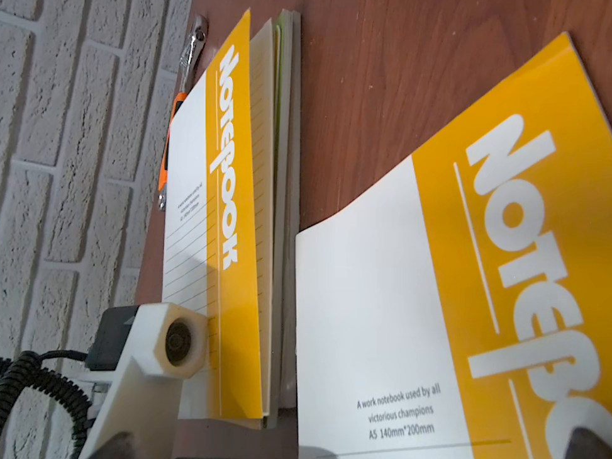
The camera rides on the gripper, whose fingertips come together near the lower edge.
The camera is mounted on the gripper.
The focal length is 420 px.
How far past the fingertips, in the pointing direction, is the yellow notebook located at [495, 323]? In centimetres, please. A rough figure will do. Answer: 3 cm
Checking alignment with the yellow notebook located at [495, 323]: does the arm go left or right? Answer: right
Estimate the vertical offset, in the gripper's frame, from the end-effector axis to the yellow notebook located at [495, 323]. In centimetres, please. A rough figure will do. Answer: up: 1 cm
